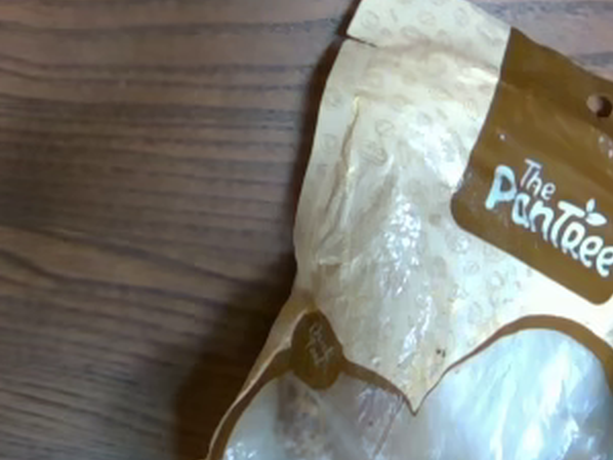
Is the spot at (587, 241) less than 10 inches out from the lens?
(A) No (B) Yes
(B)
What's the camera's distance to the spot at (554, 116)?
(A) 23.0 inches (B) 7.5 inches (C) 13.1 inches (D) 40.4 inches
(B)
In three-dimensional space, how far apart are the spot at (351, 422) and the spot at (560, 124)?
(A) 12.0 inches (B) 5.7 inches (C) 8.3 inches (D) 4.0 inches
(D)
